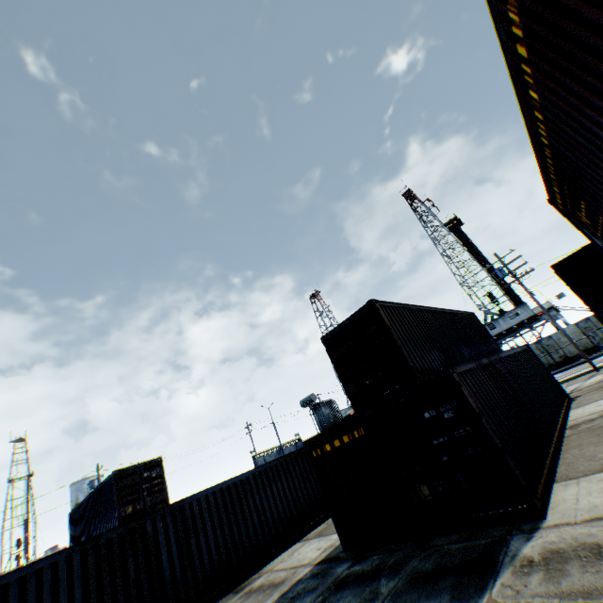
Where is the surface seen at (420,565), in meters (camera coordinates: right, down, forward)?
(2.29, 5.08, 5.80)

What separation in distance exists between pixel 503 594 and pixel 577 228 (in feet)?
28.5

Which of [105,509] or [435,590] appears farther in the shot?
[105,509]

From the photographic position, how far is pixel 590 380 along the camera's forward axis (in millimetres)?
17078

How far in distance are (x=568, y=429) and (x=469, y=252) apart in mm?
42940

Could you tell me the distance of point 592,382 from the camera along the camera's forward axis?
1600 centimetres

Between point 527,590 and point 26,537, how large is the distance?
106 meters

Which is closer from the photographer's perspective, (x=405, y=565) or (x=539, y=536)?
(x=539, y=536)

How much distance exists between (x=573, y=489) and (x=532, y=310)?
4044cm

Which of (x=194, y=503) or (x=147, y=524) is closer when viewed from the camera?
(x=147, y=524)

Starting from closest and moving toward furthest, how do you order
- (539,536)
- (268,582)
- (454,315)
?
1. (539,536)
2. (268,582)
3. (454,315)

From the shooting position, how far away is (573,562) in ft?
13.4

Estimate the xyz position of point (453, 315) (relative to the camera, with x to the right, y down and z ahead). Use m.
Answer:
(7.84, 0.70, 15.53)

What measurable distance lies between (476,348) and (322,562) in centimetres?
1131

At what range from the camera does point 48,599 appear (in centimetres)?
722

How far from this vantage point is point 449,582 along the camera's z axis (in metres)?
4.88

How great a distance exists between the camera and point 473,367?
805 centimetres

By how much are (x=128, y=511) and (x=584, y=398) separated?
75.3 feet

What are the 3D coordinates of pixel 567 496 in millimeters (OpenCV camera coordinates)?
(5166, 3776, 5852)

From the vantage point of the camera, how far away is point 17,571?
7.17 metres

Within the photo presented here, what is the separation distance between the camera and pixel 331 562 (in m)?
8.05

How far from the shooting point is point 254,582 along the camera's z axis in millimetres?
9227

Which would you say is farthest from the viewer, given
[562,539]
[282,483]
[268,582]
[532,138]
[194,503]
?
[282,483]
